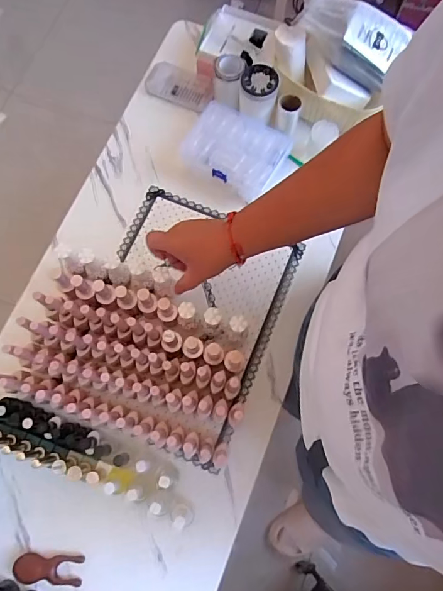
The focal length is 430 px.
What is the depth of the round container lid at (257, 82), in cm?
68.8
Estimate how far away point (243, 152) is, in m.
0.70
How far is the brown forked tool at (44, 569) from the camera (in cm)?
57.7
